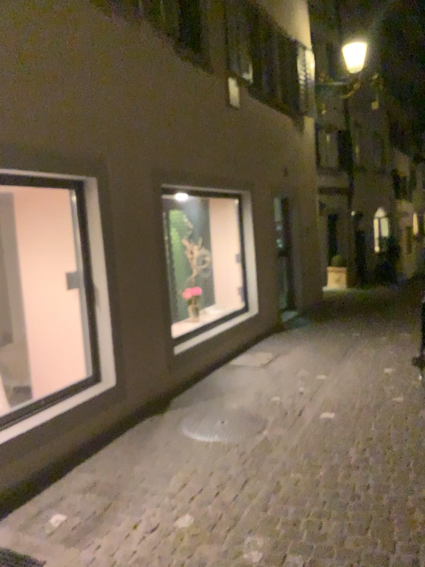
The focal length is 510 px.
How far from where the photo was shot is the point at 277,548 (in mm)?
2474

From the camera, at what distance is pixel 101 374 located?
419 centimetres

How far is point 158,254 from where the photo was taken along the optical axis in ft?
16.0

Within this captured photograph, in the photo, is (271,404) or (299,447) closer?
(299,447)

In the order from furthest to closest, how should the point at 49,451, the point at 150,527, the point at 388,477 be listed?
the point at 49,451, the point at 388,477, the point at 150,527

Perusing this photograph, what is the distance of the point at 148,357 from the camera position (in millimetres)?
4740

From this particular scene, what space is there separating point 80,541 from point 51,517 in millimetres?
325

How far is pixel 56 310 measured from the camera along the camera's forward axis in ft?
14.1

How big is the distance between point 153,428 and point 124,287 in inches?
48.8

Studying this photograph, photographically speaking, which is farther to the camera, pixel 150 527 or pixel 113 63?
pixel 113 63

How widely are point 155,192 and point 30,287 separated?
1464 mm

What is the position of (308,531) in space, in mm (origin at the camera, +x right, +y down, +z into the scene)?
(483, 1248, 2576)

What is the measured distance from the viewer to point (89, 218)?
13.5ft

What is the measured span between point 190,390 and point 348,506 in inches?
93.1

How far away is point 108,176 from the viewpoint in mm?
4204

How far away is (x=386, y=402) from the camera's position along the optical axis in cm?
418

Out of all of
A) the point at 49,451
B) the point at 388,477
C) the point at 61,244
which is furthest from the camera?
the point at 61,244

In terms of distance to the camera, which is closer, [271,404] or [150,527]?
[150,527]

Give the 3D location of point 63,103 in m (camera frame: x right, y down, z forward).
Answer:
(-1.10, -1.33, 3.71)

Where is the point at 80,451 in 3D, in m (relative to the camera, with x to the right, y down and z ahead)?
(-0.96, 1.22, 3.70)

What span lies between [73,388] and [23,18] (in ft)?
8.87

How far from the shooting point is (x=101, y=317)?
4.16m

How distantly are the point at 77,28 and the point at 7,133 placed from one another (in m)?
1.23
